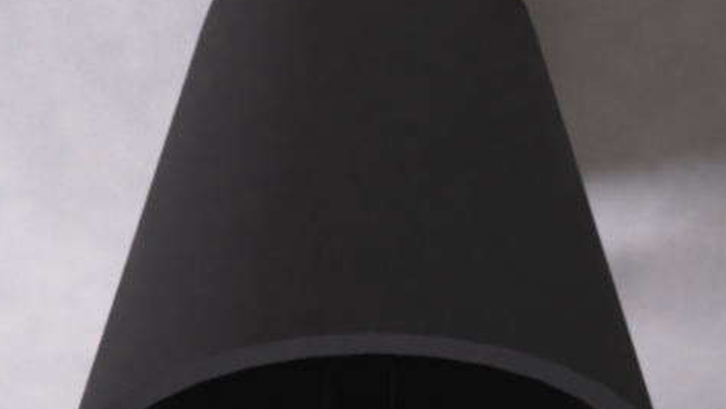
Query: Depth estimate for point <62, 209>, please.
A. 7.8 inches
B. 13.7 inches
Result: A. 7.8 inches
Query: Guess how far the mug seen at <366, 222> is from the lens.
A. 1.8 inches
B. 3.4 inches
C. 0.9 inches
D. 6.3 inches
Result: B. 3.4 inches
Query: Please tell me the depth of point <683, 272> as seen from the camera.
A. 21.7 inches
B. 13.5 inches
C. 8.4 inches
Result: C. 8.4 inches
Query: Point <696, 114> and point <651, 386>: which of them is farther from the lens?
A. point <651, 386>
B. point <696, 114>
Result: A. point <651, 386>
